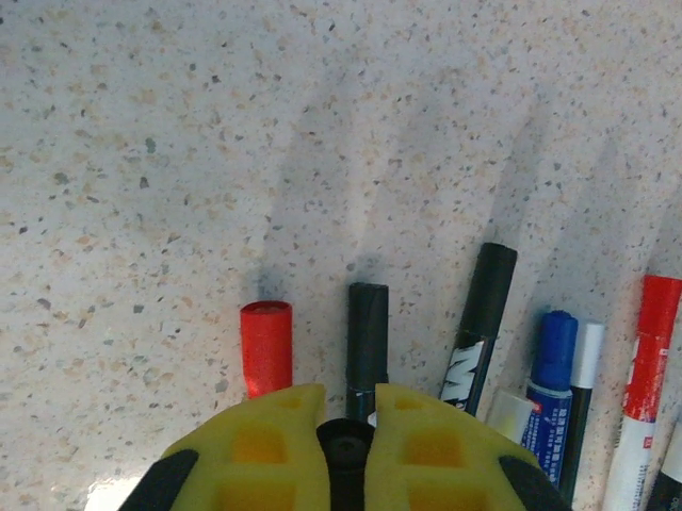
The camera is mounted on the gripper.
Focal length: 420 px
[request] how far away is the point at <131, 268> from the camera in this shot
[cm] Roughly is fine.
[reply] 13 centimetres
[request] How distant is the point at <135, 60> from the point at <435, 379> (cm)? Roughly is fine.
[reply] 16 centimetres
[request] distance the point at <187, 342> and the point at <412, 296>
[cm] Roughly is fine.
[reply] 9 centimetres
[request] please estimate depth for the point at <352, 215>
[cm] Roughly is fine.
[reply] 16 centimetres
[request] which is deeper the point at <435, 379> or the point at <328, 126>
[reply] The point at <435, 379>
